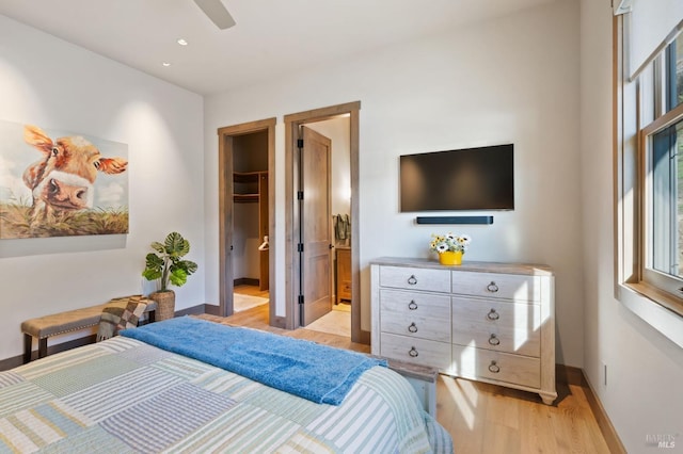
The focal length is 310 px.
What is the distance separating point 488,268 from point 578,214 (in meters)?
0.84

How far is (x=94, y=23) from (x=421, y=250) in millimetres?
3497

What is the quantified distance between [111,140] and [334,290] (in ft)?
11.1

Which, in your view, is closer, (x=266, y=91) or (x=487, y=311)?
(x=487, y=311)

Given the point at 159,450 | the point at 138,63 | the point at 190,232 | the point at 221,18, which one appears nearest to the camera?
the point at 159,450

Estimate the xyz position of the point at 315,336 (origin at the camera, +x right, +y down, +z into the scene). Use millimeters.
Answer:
(-286, 1195, 3377)

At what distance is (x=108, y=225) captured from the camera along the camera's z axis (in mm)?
3219

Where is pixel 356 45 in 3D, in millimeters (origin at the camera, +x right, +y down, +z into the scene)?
(152, -1788, 3037)

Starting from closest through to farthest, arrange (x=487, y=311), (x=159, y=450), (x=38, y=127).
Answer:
(x=159, y=450) < (x=487, y=311) < (x=38, y=127)

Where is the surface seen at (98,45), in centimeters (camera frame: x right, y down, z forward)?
(-236, -177, 300)

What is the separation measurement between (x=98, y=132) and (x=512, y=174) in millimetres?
4005

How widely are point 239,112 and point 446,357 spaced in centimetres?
364

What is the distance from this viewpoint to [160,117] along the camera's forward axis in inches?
148

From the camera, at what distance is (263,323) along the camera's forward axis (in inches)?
150

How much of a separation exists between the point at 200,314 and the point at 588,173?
444 centimetres

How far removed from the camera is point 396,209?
301cm

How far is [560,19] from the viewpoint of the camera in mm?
2408

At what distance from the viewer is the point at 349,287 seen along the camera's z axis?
15.3ft

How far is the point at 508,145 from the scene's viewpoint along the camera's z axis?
255 cm

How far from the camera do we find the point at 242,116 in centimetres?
396

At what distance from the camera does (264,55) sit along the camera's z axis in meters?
3.21

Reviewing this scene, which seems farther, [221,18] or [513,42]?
[513,42]

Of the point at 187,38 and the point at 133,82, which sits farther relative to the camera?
the point at 133,82
